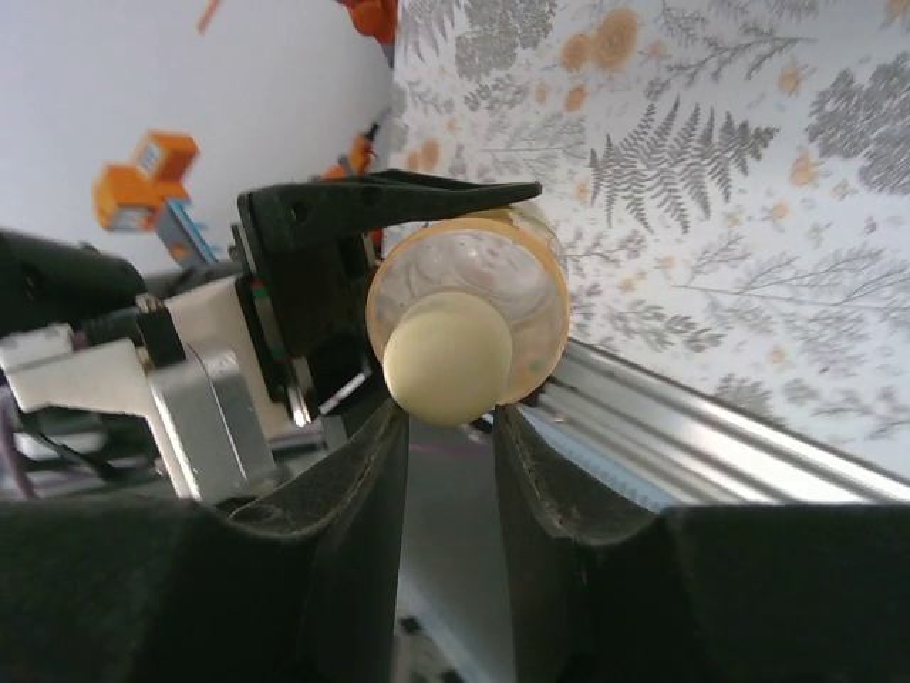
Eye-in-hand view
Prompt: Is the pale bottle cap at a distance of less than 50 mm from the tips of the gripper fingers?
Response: Yes

